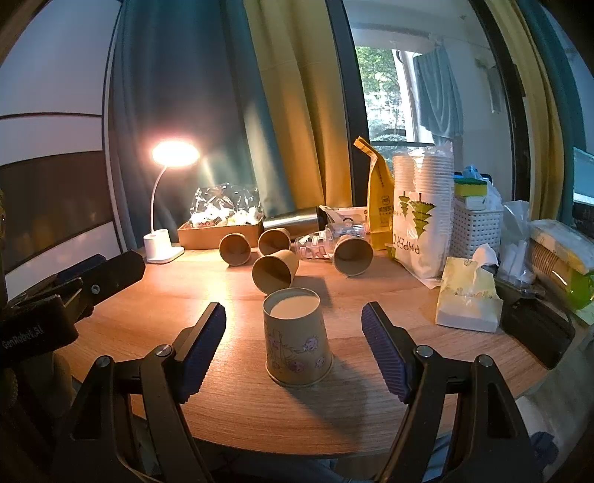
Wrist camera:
Of the yellow bag located at x=380, y=188 and the plain cup located at x=297, y=347, the camera is closer to the plain cup.
From the image, the width of the plain cup located at x=297, y=347 is estimated at 2.2 inches.
